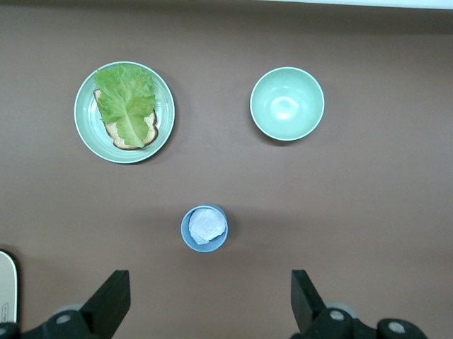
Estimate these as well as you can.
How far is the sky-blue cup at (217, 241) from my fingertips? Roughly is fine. It measures 328 mm.
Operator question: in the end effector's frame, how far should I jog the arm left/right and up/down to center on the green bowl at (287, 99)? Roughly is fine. The gripper should go 123 mm right and 172 mm up.
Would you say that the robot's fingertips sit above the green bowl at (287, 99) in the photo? No.
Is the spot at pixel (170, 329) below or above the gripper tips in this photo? In the photo, the spot at pixel (170, 329) is below the gripper tips.
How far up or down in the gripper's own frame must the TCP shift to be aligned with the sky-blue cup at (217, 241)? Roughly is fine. You'd move 89 mm down.
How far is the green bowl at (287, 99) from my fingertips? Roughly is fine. It measures 439 mm.
